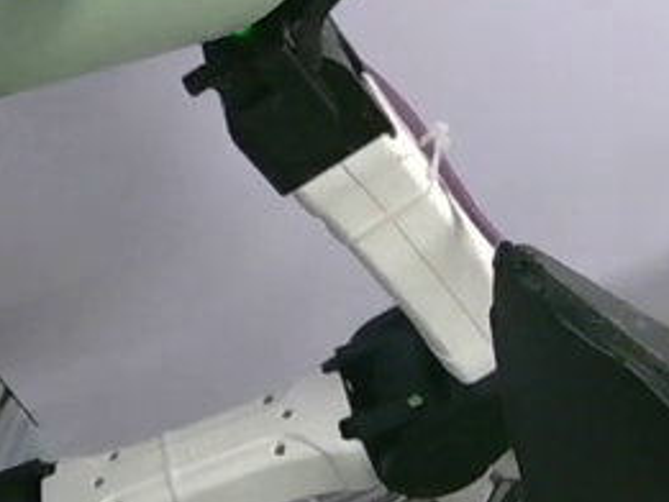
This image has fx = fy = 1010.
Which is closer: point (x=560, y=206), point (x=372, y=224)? point (x=372, y=224)
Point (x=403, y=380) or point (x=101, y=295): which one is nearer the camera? point (x=403, y=380)
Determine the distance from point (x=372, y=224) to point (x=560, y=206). 48.8 cm
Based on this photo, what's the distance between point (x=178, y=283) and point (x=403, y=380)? 36.9 cm
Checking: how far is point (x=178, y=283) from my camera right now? 88.5 cm
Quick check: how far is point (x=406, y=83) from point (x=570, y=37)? 14.3 cm
